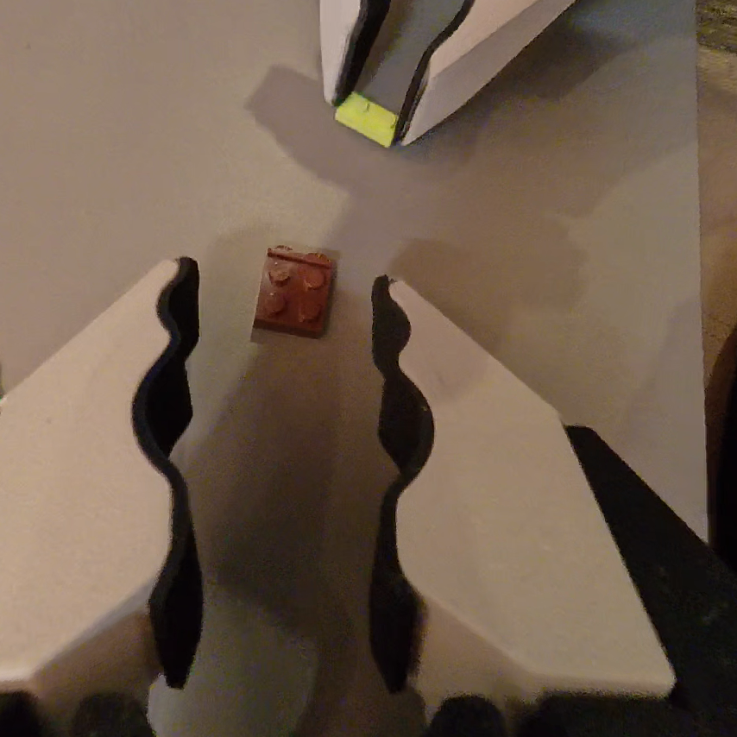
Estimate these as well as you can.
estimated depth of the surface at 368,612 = 5.8 inches.
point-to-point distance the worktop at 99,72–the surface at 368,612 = 5.8 inches.
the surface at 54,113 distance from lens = 6.5 inches.
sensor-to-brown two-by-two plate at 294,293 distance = 6.3 inches.
